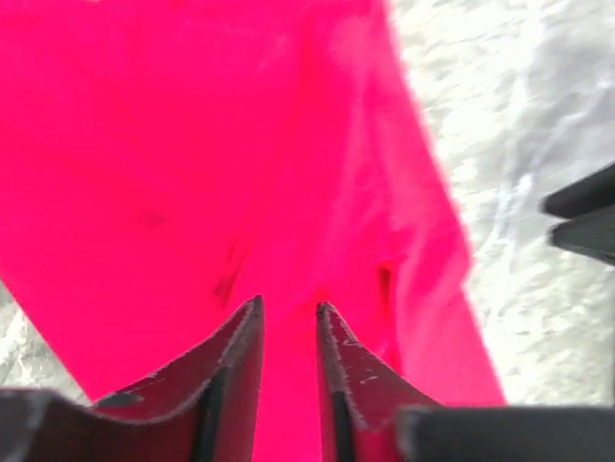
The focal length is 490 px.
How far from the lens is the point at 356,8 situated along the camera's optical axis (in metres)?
0.280

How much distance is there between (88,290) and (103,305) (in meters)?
0.010

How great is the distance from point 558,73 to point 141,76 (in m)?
0.352

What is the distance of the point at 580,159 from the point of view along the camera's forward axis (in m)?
0.451

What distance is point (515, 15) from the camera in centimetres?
37.4

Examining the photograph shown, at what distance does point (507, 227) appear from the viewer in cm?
40.4

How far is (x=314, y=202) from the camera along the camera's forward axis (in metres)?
0.276

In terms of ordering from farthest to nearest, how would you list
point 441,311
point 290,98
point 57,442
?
point 441,311 → point 290,98 → point 57,442

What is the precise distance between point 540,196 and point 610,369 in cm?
26.9

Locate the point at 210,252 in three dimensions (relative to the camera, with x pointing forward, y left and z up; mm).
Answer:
(251, 50, -11)

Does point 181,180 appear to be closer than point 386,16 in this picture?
Yes

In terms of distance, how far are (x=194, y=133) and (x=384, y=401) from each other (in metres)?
0.193

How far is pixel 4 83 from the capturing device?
7.42 inches

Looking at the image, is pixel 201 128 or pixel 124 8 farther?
pixel 201 128

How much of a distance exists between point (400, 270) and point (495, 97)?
167 millimetres

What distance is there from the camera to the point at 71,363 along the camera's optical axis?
226 millimetres

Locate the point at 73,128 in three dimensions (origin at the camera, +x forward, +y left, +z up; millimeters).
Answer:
(202, 97, 42)

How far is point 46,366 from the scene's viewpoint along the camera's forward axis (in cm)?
22.5

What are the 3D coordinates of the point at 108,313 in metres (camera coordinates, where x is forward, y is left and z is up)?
(0.229, 0.095, -0.040)

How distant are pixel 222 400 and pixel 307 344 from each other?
204mm

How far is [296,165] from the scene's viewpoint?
0.269 metres

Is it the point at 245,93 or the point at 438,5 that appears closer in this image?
the point at 245,93

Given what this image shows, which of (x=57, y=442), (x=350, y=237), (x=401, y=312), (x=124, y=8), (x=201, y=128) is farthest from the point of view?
(x=401, y=312)
